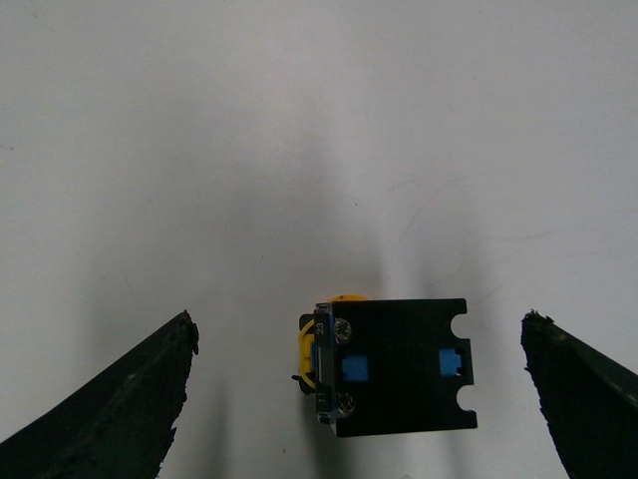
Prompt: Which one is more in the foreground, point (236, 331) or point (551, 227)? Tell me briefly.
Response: It looks like point (236, 331) is nearer.

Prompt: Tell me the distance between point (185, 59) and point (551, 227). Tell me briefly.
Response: Close to 19.1cm.

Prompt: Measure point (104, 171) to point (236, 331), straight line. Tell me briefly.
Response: They're about 9.0cm apart.

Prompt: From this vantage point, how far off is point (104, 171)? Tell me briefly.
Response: That's 17.1cm.

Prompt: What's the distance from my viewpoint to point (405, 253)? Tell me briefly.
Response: Point (405, 253) sits about 17.7cm away.

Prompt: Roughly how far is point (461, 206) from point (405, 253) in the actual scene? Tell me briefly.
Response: About 3.6cm apart.

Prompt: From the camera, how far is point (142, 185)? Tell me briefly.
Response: It's roughly 17.1cm from the lens.

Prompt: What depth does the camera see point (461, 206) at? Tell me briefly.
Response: 18.5cm.

